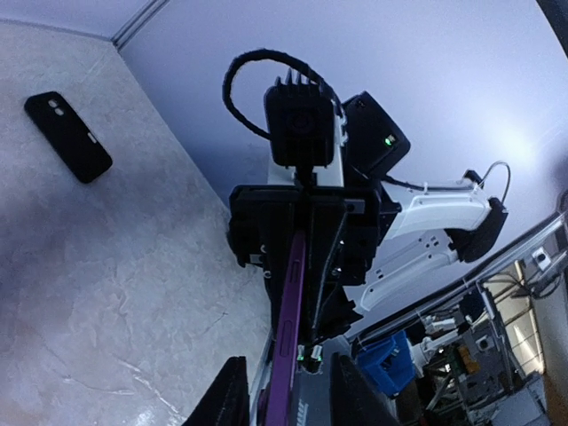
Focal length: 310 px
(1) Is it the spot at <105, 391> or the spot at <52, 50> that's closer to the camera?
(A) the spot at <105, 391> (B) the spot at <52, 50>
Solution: A
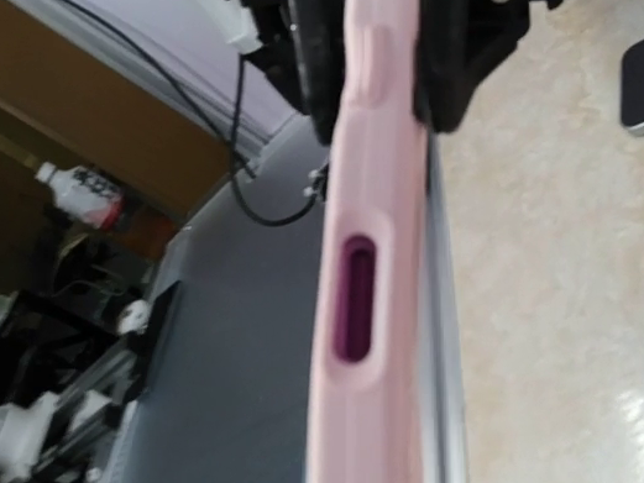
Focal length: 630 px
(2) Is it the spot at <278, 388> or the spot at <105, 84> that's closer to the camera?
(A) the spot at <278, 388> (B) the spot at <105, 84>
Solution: A
